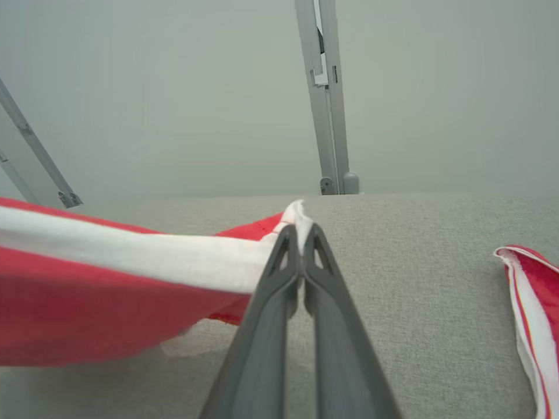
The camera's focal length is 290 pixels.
300mm: is pixel (247, 99) farther than that from the camera?
[A] No
[B] Yes
Answer: [B] Yes
pixel (433, 238) or pixel (156, 217) nearer to camera
[A] pixel (156, 217)
[B] pixel (433, 238)
Answer: [B] pixel (433, 238)
Depth comparison between pixel (530, 337) and pixel (363, 304): which is farther?
[A] pixel (530, 337)
[B] pixel (363, 304)
Answer: [B] pixel (363, 304)
Judge whether pixel (64, 196) lies more than 2000mm away from the camera.
[A] Yes
[B] No
Answer: [B] No
Could you tell me how far apart pixel (156, 217) and pixel (363, 304) really are?
[A] 3132mm
[B] 750mm
[C] 367mm
[D] 1532mm
Answer: [C] 367mm
Tell me the distance from the viewpoint to pixel (535, 383).
[A] 81mm
[B] 169mm
Answer: [B] 169mm
